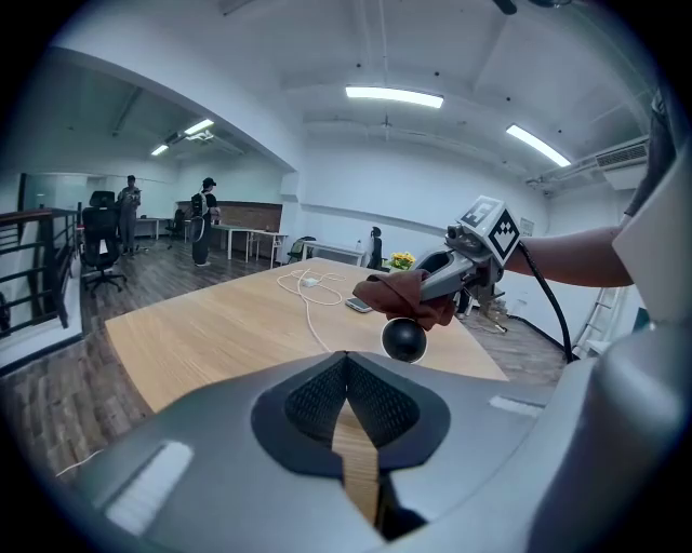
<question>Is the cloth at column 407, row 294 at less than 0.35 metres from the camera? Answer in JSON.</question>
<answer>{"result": true}</answer>
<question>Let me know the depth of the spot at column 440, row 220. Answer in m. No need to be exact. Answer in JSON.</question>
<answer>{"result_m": 2.8}</answer>
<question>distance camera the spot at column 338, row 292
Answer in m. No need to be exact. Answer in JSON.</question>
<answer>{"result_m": 0.6}</answer>
